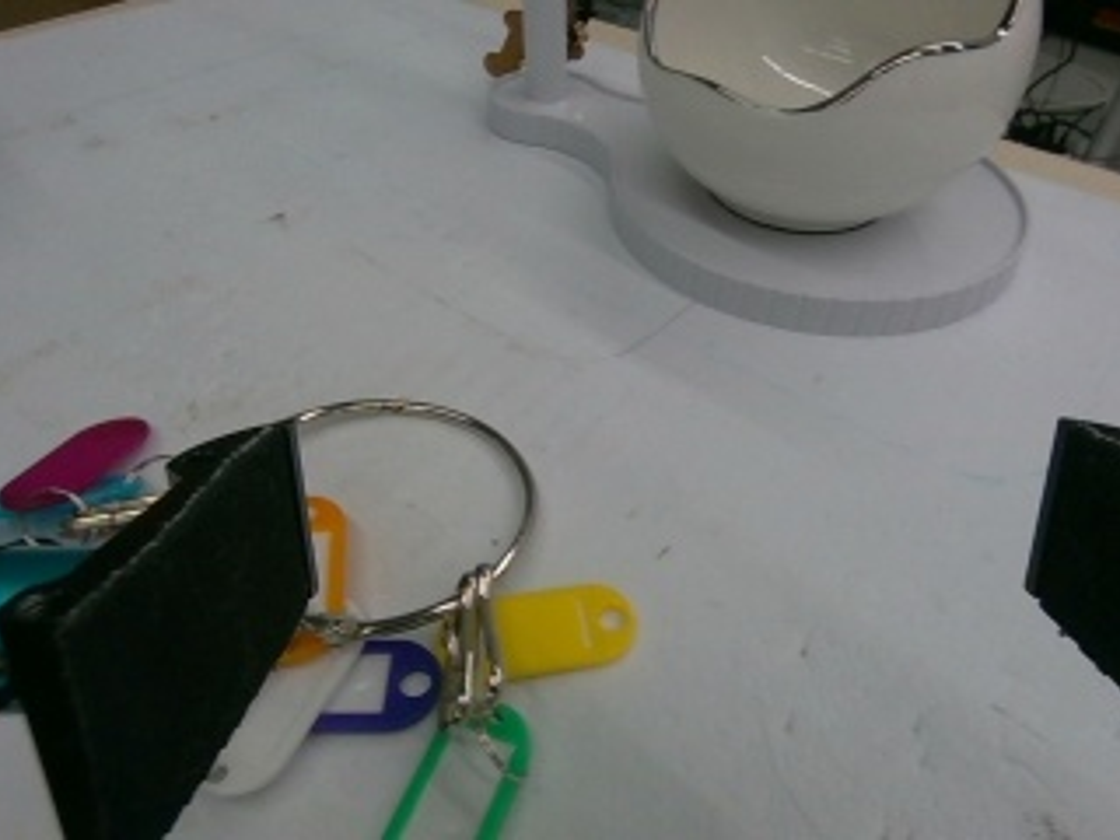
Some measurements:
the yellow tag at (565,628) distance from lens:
0.18 meters
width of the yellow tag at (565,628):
0.02 meters
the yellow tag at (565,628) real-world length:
0.03 meters
